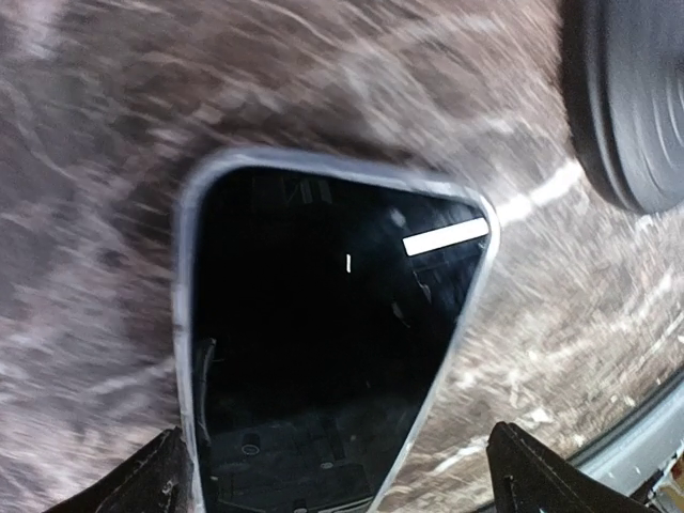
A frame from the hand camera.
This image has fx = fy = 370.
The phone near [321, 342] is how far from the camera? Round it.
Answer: About 10 cm.
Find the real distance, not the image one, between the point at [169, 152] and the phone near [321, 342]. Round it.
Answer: About 6 cm.
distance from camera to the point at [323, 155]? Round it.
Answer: About 8 cm.
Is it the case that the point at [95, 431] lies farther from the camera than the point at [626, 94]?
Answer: Yes.
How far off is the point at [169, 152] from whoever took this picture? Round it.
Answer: About 7 cm.
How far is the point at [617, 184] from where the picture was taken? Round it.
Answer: About 9 cm.
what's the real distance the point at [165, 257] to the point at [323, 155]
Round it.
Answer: About 4 cm.
